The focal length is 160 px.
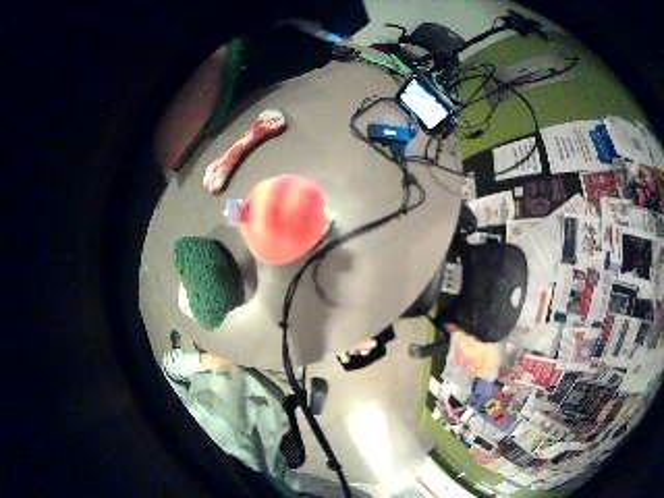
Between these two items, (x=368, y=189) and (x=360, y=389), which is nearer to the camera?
(x=368, y=189)

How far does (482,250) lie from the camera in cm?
60.4

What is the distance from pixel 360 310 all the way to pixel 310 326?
10.3 centimetres

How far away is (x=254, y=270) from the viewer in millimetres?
232

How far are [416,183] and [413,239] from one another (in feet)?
0.395

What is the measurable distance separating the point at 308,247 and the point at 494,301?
65.1cm

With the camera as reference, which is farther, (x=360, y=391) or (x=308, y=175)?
(x=360, y=391)

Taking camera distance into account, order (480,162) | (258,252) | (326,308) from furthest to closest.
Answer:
1. (480,162)
2. (326,308)
3. (258,252)

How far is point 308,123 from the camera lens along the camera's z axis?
235 mm

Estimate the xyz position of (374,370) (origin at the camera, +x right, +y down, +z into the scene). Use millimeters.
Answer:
(24, 927, 1068)

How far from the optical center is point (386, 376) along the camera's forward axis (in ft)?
3.623

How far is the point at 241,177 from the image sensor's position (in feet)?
0.682

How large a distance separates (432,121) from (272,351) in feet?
1.977

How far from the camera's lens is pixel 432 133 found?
30.6cm

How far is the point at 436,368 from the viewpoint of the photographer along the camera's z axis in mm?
1036

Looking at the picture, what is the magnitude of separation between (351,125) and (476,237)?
2.821ft

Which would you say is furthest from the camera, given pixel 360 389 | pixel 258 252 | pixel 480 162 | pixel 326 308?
pixel 360 389

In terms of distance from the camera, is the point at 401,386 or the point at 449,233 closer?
the point at 449,233

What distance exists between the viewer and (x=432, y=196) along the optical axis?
0.334 metres

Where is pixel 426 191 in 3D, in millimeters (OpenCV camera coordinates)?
(124, -141, 328)

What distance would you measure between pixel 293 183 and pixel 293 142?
0.109m

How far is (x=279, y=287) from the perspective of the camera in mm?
249

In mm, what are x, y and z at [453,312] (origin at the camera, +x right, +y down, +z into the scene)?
(386, 274, 661)
